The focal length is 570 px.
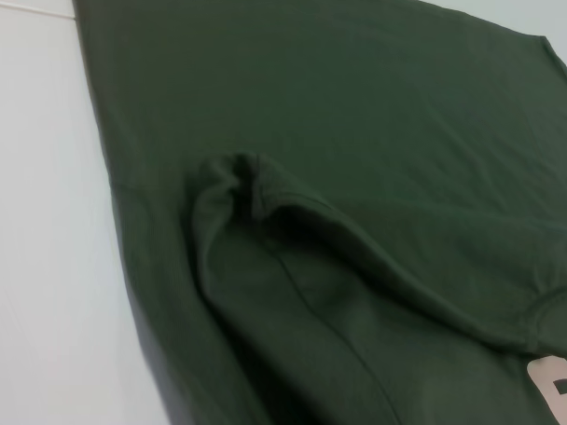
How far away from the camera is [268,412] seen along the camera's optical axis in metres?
0.205

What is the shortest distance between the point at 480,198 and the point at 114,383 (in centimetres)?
26.0

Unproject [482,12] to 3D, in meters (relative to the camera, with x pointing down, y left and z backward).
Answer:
(-0.205, -0.204, -0.590)

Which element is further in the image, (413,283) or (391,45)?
(391,45)

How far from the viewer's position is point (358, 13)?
449 mm

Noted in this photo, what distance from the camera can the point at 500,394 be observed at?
262 millimetres

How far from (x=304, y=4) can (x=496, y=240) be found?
21.5 cm

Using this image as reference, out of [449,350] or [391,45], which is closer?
[449,350]

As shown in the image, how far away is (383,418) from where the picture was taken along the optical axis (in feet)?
0.723

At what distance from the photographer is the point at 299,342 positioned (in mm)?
223

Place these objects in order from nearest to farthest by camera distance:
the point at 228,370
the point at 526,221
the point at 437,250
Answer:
the point at 228,370 < the point at 437,250 < the point at 526,221

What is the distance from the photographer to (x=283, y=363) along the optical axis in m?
0.215

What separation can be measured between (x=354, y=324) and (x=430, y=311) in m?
0.047

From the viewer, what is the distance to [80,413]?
17.7 centimetres

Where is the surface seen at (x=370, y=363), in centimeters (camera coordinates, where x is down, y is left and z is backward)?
(6.3, -3.6, -23.6)

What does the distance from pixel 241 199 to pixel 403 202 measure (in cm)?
10.8

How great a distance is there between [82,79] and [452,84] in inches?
11.59

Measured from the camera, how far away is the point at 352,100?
36.5 centimetres

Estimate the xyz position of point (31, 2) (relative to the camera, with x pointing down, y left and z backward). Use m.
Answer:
(-0.104, 0.125, -0.283)

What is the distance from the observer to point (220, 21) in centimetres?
34.9

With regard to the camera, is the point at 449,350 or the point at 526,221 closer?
the point at 449,350

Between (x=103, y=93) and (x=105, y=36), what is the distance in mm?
42

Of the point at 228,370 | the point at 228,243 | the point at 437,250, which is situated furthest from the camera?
the point at 437,250
